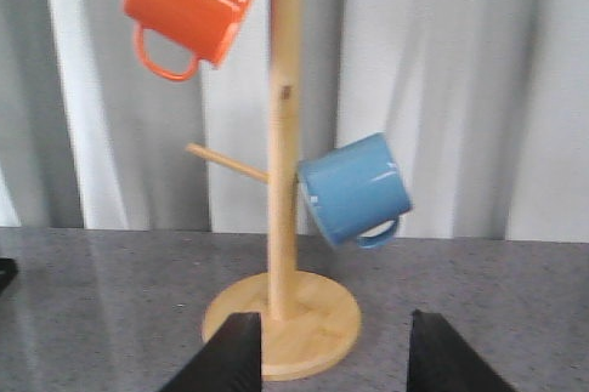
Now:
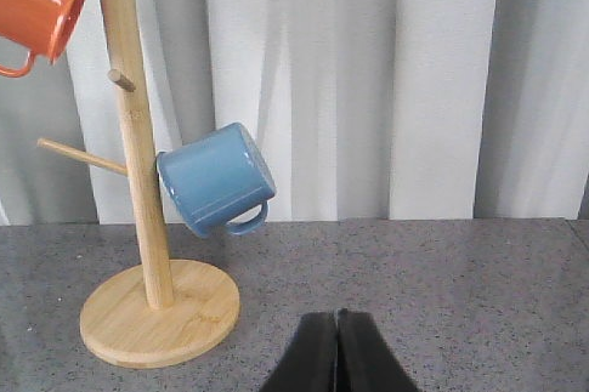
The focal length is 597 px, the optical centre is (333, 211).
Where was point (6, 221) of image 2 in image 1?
[125, 225]
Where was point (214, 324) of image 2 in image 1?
[337, 339]
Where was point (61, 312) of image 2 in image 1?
[185, 316]
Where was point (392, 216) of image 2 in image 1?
[510, 237]
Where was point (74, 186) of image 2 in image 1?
[190, 191]
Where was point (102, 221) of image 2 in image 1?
[216, 229]
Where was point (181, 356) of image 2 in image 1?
[310, 370]
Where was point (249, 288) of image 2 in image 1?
[367, 304]
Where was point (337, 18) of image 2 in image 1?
[473, 29]
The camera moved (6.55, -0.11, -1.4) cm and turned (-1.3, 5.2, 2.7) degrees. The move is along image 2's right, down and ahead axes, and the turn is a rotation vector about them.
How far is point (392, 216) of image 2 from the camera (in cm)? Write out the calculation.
Same point in image 1: (510, 237)
Lens distortion: small
Without the rotation = (510, 237) rotated by (1.3, -5.2, -2.7) degrees = (453, 216)
Parallax in x = 453 - 392 = 61 px
Pixels from centre = 453 - 333 = 120 px
Depth = (focal length · move right - pixels from centre · move ahead) / parallax = (597 · 6.55 - 120 · (-1.4)) / 61 = (3910.35 - (-168)) / 61 = 4078.35 / 61 = 66.9 cm
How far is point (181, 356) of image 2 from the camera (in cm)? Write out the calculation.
Same point in image 1: (310, 370)
Lens distortion: small
Without the rotation = (310, 370) rotated by (1.3, -5.2, -2.7) degrees = (263, 359)
Parallax in x = 263 - 181 = 82 px
Pixels from centre = 263 - 333 = -70 px
Depth = (focal length · move right - pixels from centre · move ahead) / parallax = (597 · 6.55 - (-70) · (-1.4)) / 82 = (3910.35 - 98) / 82 = 3812.35 / 82 = 46.5 cm
